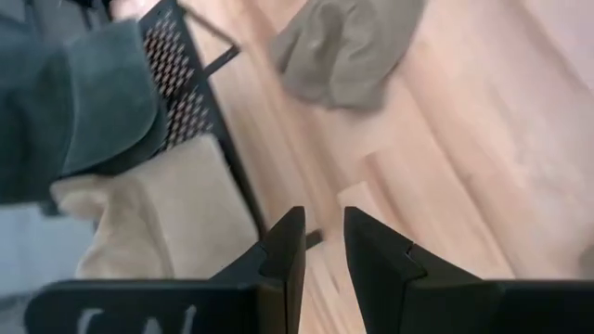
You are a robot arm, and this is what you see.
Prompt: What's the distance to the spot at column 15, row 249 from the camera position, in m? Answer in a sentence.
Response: The camera sees the spot at column 15, row 249 at a depth of 2.040 meters.

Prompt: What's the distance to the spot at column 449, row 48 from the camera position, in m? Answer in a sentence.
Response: The camera sees the spot at column 449, row 48 at a depth of 0.336 meters.

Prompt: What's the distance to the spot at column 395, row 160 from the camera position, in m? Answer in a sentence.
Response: The camera sees the spot at column 395, row 160 at a depth of 0.351 meters.

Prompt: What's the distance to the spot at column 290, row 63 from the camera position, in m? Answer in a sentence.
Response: The camera sees the spot at column 290, row 63 at a depth of 0.382 meters.

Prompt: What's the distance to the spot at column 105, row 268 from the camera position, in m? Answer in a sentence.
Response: The camera sees the spot at column 105, row 268 at a depth of 0.236 meters.

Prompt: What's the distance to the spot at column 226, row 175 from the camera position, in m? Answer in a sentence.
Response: The camera sees the spot at column 226, row 175 at a depth of 0.253 meters.

